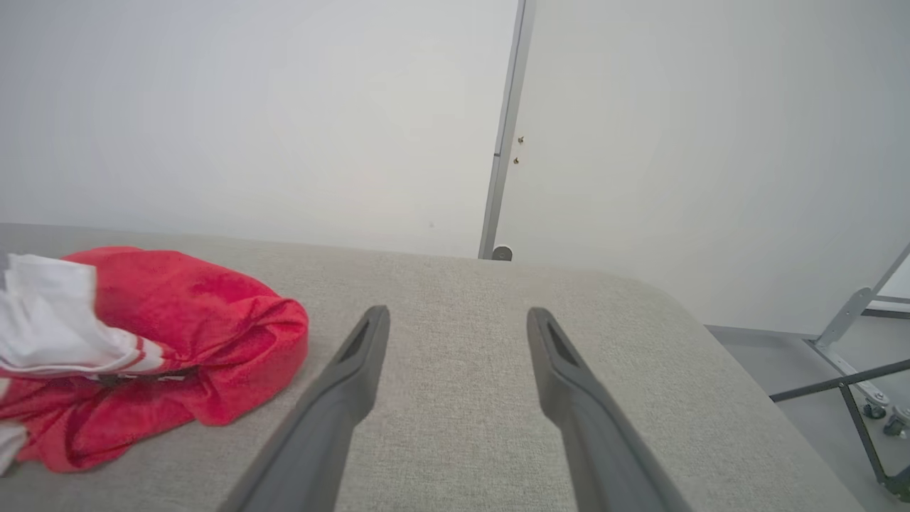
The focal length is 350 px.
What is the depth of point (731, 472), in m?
0.232
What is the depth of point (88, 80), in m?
0.507
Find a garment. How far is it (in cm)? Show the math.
Location: (178, 341)
Endpoints: (146, 250), (156, 434)
Apparent size = sqrt((156 - 146)^2 + (434 - 250)^2) = 184 px
True size ≈ 10.6 cm
Depth = focal length * true size / apparent size = 350 * 10.6 / 184 = 20.2 cm
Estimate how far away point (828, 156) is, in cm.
68.0
